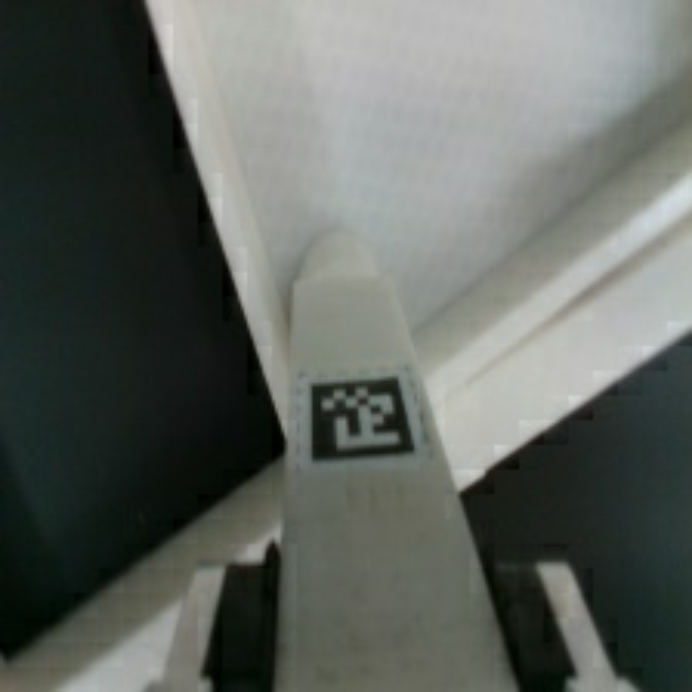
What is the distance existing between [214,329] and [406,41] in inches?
3.61

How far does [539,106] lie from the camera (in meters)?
0.178

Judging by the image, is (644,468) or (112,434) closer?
(112,434)

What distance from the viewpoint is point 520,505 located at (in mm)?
210

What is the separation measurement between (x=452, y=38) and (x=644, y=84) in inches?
2.85

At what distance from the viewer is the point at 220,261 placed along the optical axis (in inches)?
7.11

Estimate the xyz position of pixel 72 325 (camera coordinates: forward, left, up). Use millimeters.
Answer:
(182, 103, 3)

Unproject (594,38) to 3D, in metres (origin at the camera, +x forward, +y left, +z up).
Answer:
(0.174, -0.087, 0.060)

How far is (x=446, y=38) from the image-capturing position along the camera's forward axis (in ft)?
0.560

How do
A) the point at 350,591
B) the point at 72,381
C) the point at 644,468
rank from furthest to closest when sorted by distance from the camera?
the point at 644,468 > the point at 72,381 > the point at 350,591

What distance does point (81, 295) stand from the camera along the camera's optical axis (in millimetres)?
180

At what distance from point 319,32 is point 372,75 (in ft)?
0.065

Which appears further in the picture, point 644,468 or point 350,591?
point 644,468

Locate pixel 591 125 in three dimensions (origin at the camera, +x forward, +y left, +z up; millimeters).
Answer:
(180, -89, 45)

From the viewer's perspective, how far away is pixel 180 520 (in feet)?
0.656

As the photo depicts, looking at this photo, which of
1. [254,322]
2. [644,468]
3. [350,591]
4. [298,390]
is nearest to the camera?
[350,591]

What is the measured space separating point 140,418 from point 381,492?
0.138m

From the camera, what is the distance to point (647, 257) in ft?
0.535

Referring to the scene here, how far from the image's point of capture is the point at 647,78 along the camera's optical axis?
0.178 m

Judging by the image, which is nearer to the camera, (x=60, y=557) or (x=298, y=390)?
(x=298, y=390)

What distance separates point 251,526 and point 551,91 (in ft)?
0.461

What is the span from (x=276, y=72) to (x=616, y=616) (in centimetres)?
20.1

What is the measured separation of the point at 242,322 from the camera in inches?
7.32
